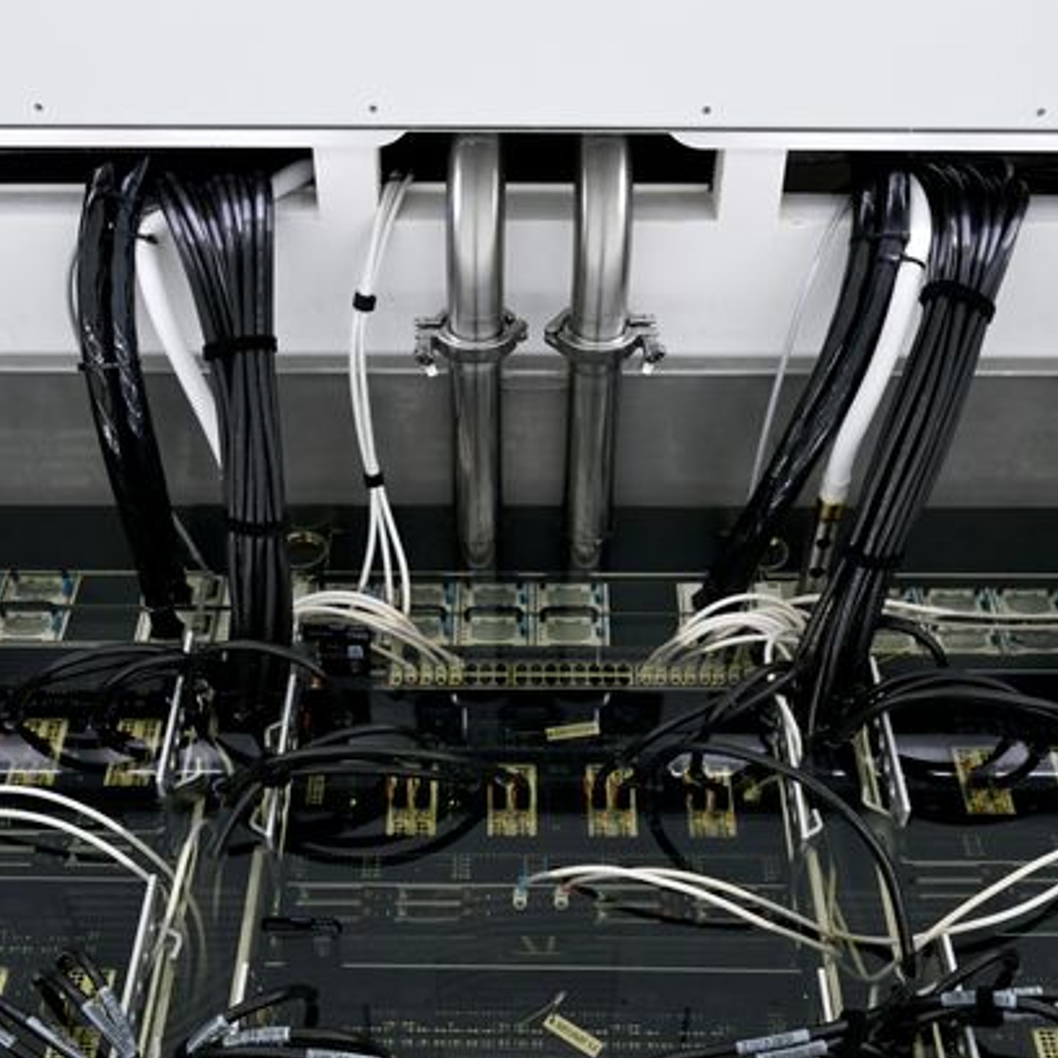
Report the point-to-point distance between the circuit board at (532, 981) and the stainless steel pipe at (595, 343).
Approx. 0.44 meters.

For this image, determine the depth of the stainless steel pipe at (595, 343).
Approx. 1.43 meters.

